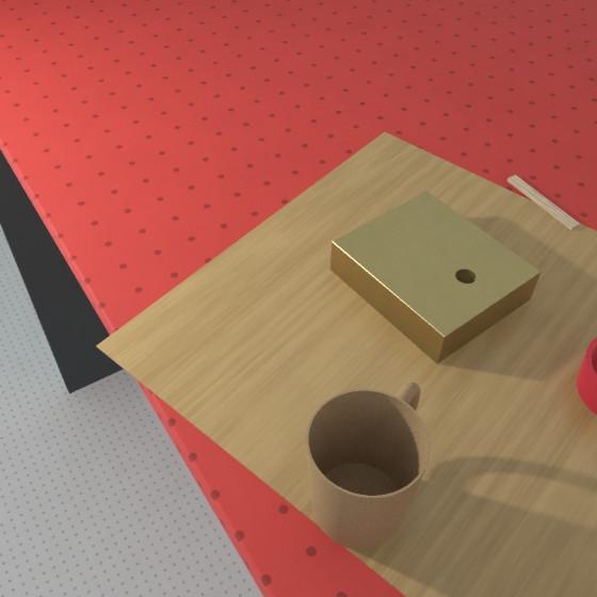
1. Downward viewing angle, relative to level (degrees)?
48°
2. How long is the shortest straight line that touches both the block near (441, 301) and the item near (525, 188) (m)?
0.10 metres
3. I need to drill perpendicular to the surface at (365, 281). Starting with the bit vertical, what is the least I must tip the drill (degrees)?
90°
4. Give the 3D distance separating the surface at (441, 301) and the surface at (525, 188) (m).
0.22 metres
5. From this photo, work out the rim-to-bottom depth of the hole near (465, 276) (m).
0.01 metres
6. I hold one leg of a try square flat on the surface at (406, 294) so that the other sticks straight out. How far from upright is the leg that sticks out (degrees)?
1°
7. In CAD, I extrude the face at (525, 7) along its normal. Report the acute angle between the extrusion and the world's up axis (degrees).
0°
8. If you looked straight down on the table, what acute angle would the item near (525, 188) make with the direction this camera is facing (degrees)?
32°
